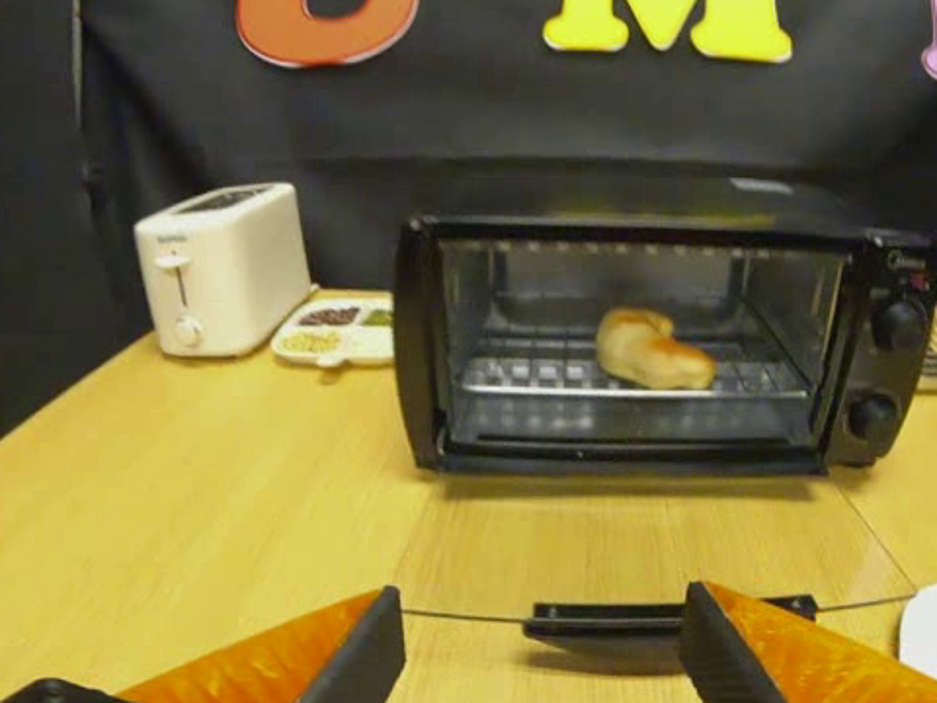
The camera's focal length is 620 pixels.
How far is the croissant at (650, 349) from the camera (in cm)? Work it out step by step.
Real span ≈ 7.9 cm
Edges: (597, 332), (714, 371)
Span in pixels = √((714 - 597)² + (371 - 332)²) = 123 px
Distance = focal length × real span / span in pixels = 620 × 7.9 / 123 = 39.8 cm
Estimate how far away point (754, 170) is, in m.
0.771
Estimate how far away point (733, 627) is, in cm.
11.9
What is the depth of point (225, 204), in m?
0.572
